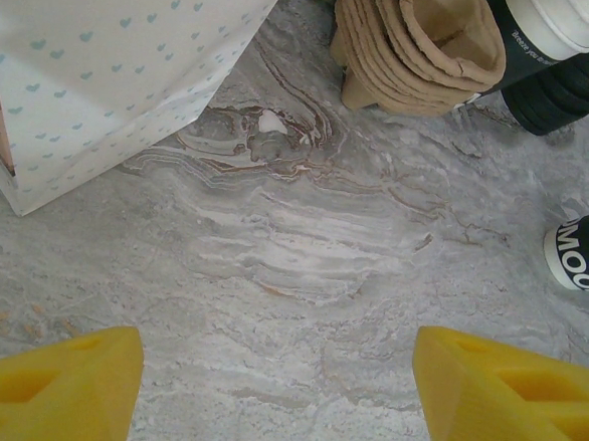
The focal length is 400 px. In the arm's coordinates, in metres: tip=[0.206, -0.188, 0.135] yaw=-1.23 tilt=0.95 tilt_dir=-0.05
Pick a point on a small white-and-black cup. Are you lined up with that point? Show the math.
Small white-and-black cup: at (569, 252)
Going straight down, the gripper lands at: (160, 357)
Gap right in the picture: about 0.348 m
Gap up in the picture: about 0.091 m
Picture right, in the arm's axes = (cos(yaw), sin(yaw)) = (cos(-1.23), sin(-1.23)) = (0.334, -0.942)
Picture up, in the arm's axes = (-sin(yaw), cos(yaw)) = (0.942, 0.334)
Move = gap right * picture right + gap up * picture up = 0.348 * (0.334, -0.942) + 0.091 * (0.942, 0.334) = (0.202, -0.297) m
Goal = tip + move = (0.206, -0.188) + (0.202, -0.297) = (0.408, -0.485) m
Length of the move = sqrt(0.202^2 + (-0.297)^2) = 0.359 m
Lined up (within 0.02 m)? 0.359 >= 0.02, so no
